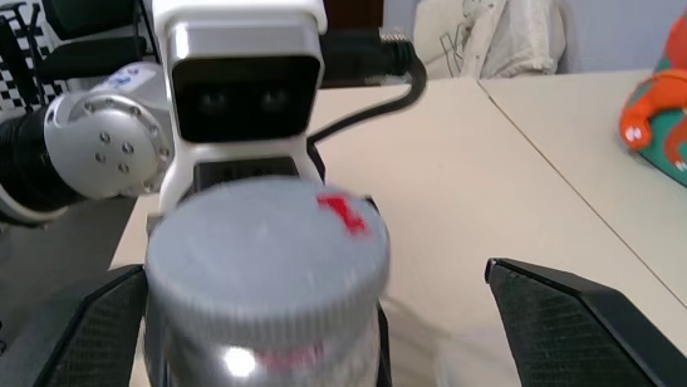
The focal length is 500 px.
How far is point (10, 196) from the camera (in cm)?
26.7
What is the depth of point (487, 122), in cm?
58.4
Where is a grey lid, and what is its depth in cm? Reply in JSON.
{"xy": [255, 264], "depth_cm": 8.8}
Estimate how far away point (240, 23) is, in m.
0.127
